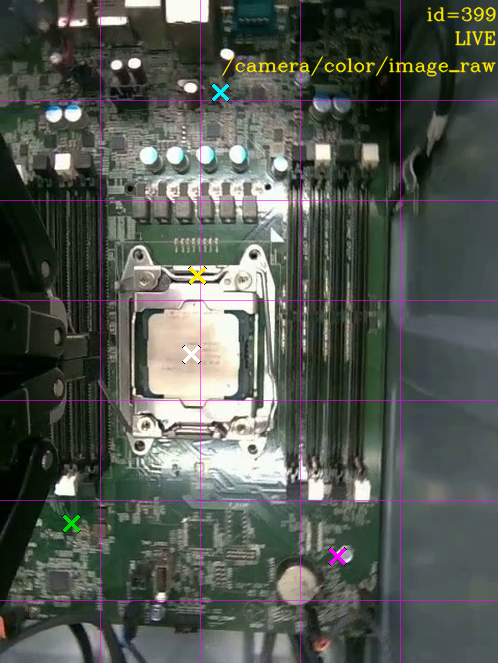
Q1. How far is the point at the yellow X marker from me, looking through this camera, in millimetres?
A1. It's 198mm away.

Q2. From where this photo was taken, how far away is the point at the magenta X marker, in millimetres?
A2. The camera is 206mm from the point at the magenta X marker.

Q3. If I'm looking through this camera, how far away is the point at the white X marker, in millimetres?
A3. I'd say 196mm.

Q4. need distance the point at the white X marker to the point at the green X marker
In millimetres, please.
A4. About 112mm.

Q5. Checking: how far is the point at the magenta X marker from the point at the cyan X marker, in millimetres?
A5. Roughly 236mm.

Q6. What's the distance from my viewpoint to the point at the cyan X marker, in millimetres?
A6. It's roughly 195mm from the lens.

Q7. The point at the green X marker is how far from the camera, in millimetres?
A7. Depth: 213mm.

